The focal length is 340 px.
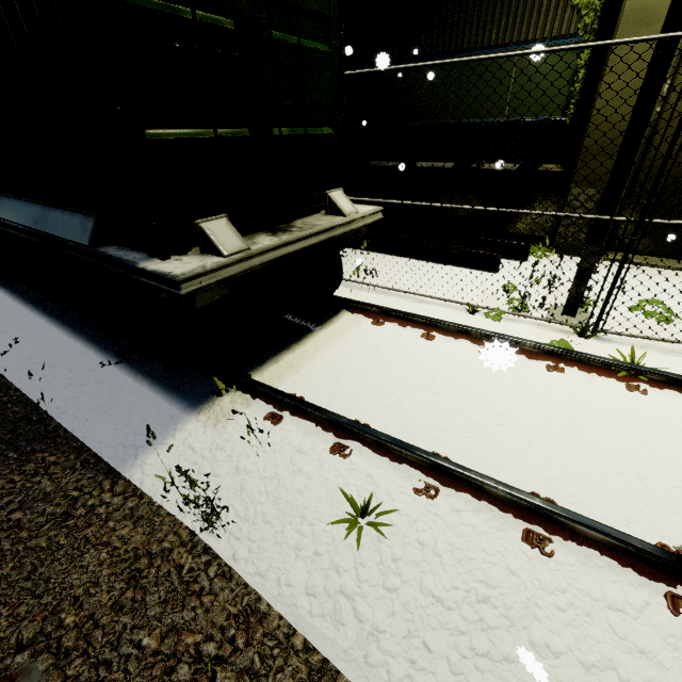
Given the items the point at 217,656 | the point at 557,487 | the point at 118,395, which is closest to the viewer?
the point at 217,656

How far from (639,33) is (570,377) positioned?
6263 mm

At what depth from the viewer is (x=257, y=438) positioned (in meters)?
2.72

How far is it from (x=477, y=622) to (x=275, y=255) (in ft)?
9.53

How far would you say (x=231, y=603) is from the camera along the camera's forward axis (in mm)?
2033

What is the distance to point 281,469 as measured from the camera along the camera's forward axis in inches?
105

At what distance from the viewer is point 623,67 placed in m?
5.81

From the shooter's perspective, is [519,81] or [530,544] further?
[519,81]

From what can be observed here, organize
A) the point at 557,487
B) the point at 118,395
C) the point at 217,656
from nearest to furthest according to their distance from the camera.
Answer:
1. the point at 217,656
2. the point at 557,487
3. the point at 118,395

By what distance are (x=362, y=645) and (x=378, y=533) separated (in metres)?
0.57

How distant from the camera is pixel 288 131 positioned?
3.38 metres

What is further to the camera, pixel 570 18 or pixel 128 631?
pixel 570 18

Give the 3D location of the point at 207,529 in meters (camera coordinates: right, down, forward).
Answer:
(-0.87, 1.22, 2.21)

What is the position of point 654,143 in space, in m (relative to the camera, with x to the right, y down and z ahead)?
(5.82, -3.67, 6.33)

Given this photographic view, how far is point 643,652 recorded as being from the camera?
1685mm

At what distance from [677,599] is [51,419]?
5004 mm

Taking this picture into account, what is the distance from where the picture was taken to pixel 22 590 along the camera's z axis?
2021 mm

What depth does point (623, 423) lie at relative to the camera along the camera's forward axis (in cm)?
300

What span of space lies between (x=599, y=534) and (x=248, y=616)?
212 cm

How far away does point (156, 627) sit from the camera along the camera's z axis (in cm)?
190

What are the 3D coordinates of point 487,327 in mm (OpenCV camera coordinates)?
(1924, -175, 4477)

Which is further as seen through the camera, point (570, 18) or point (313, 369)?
point (570, 18)

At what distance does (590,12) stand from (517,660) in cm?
1100
